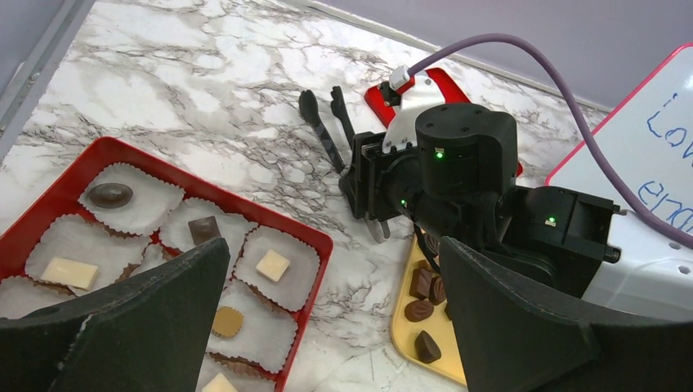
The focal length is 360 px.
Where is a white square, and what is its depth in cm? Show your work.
Pixel: (272, 265)
Endpoints: (262, 258), (283, 273)
Apparent size = sqrt((283 - 262)^2 + (273 - 258)^2) = 26 px
Real size ≈ 2.8 cm
Depth = focal length * real size / apparent size = 360 * 2.8 / 26 = 38.8 cm
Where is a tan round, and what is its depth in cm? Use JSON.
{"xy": [228, 321], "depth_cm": 33.3}
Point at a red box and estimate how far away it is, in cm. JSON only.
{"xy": [49, 204], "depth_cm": 30.1}
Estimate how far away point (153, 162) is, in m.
0.34
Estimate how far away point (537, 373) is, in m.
0.07
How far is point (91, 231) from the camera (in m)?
0.33
